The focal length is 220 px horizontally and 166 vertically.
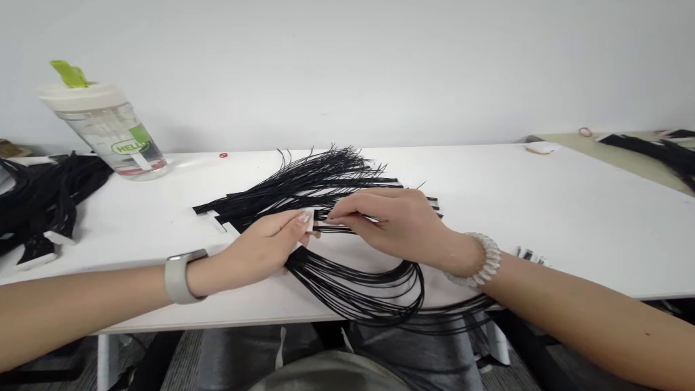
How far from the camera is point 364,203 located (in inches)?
6.98

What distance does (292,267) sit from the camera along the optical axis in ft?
0.666

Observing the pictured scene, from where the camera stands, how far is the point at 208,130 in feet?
3.716

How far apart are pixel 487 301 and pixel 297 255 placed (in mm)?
182

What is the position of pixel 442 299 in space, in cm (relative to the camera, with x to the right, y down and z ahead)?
(8.6, 13.0, 23.0)

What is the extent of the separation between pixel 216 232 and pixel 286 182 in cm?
14.0

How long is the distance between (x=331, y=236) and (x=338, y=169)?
17.4cm

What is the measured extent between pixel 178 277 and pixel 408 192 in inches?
8.09

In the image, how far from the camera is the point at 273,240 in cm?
18.3

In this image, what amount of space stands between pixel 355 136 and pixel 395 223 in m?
1.300

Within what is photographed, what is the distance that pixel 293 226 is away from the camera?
0.204m

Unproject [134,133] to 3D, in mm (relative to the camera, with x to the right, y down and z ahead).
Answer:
(-333, -131, 294)

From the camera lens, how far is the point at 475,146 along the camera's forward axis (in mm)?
538

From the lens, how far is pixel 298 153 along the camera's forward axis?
1.558 feet

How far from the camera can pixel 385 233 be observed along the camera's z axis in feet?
0.629

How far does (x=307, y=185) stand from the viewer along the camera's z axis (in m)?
0.344

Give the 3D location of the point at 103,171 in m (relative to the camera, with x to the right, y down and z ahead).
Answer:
(-0.432, -0.056, 0.325)
